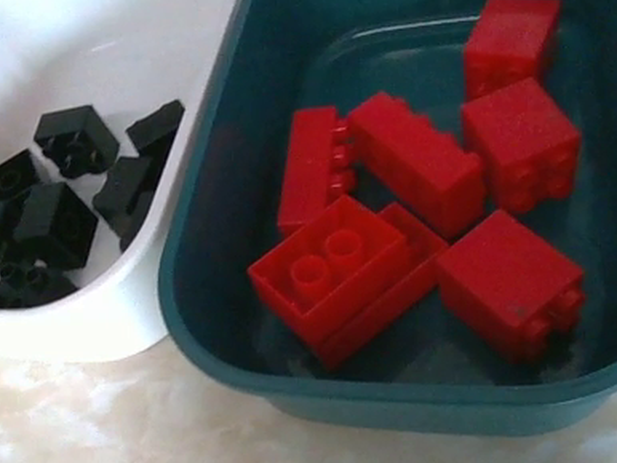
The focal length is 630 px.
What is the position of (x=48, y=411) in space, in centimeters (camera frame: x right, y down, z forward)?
(-11.5, 8.0, 26.9)

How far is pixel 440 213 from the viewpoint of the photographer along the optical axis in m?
0.251

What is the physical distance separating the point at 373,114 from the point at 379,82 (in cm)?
6.4

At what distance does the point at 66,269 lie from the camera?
1.021 feet

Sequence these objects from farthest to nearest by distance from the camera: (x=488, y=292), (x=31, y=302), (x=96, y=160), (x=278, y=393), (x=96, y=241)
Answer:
(x=96, y=160) → (x=96, y=241) → (x=31, y=302) → (x=488, y=292) → (x=278, y=393)

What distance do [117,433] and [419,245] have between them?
14.6cm

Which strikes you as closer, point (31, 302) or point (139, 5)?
point (31, 302)

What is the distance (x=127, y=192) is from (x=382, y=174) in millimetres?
116

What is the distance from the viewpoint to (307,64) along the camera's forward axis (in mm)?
340

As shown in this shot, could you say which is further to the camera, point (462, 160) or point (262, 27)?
point (262, 27)

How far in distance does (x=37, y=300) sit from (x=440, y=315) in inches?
6.98

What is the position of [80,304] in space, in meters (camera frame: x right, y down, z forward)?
(-0.079, 0.025, 0.215)

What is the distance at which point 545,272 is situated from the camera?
0.212 meters

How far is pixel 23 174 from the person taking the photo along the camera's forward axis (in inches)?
12.94

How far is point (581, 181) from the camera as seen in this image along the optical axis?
26.3cm

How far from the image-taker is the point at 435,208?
0.829 feet

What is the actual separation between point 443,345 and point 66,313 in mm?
139

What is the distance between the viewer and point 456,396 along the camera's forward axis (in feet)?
0.535

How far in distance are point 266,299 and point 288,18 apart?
0.159 metres

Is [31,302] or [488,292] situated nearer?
[488,292]

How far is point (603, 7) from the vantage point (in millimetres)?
278

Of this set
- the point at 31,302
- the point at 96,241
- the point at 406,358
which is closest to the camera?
the point at 406,358

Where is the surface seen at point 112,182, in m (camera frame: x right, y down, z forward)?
(-0.092, -0.023, 0.294)
